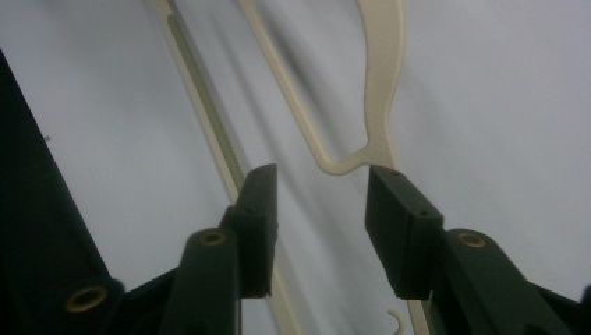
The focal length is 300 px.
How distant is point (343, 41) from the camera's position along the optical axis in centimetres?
21.3

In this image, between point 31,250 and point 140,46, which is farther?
point 140,46

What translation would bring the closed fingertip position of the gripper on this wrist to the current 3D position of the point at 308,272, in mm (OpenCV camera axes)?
(-1, 52, 57)

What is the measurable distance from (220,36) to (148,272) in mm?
157

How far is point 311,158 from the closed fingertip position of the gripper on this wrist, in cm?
7.6

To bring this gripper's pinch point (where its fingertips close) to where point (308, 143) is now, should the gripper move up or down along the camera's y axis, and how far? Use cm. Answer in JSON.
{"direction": "up", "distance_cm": 2.2}

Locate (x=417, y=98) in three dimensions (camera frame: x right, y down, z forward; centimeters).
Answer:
(8.2, -4.6, 20.3)

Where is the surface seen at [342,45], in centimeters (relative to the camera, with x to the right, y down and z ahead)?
(3.3, -8.5, 21.2)

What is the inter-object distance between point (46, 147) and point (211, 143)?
99 millimetres

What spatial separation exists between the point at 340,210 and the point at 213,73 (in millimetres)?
121

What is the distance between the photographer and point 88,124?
0.187 meters

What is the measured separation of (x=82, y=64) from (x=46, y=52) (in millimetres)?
26

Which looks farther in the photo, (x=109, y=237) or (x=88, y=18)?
(x=88, y=18)

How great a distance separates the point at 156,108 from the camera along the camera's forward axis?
192 mm

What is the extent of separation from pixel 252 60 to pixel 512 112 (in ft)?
0.588

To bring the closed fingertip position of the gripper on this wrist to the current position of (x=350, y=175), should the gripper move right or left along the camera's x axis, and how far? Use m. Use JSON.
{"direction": "right", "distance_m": 0.025}

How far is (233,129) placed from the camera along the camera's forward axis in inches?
7.50

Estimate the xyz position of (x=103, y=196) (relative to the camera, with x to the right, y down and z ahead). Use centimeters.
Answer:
(-11.1, 1.7, 17.6)

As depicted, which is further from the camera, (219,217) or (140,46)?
(140,46)

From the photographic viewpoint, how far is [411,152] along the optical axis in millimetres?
192

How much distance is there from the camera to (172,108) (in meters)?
0.192

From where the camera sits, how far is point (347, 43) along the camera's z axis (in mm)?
212

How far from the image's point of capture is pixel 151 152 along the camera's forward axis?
18.4cm

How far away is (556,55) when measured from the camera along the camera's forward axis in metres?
0.219

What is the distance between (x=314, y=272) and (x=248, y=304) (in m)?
0.039
